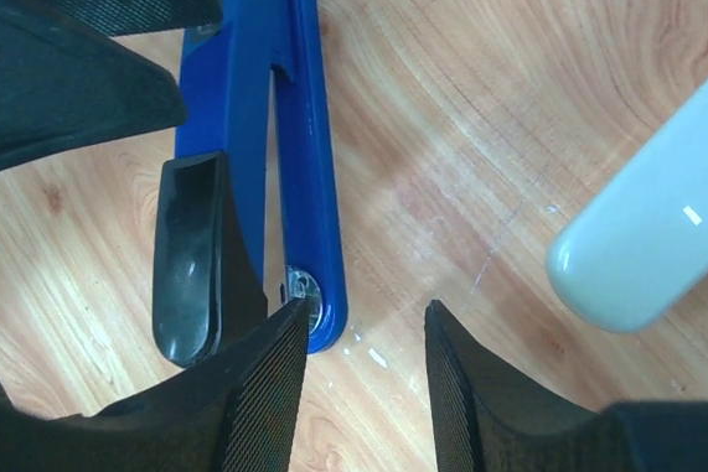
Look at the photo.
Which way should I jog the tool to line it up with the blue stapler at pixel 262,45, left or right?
left
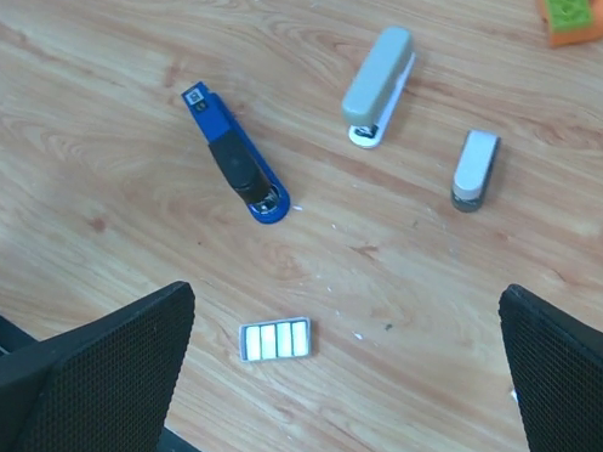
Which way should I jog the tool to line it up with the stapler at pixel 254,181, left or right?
left
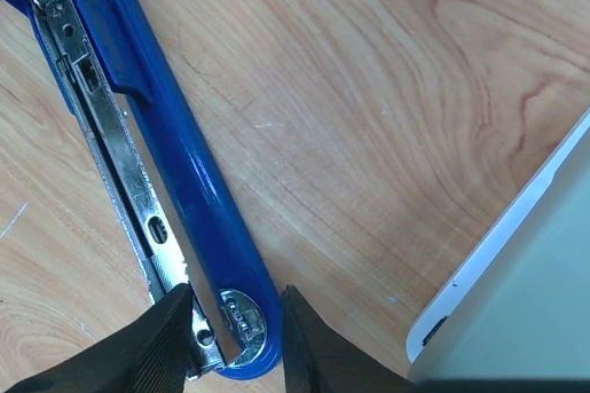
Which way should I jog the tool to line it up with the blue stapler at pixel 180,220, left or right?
left
